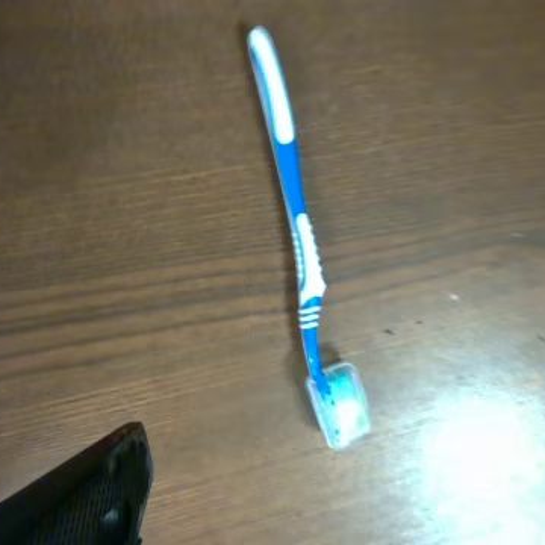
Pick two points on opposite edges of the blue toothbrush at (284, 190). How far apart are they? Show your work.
Real size ≈ 18.3 cm
Edge pixels: (248, 51), (349, 442)
Size in pixels = sqrt((349 - 248)^2 + (442 - 51)^2) = 404 px
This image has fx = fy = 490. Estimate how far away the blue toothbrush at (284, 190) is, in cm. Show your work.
Distance = focal length * real size / size in pixels = 490 * 18.3 / 404 = 22.2 cm
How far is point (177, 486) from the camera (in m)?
0.228
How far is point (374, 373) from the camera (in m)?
0.244
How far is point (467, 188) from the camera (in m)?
0.245
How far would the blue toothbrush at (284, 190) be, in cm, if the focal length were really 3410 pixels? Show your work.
Distance = focal length * real size / size in pixels = 3410 * 18.3 / 404 = 154.5 cm
